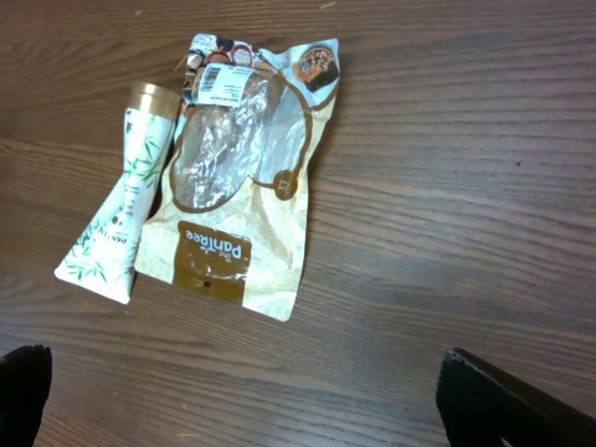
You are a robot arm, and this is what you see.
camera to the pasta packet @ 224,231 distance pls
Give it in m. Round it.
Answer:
Roughly 0.34 m.
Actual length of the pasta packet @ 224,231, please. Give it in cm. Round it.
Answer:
Roughly 22 cm.
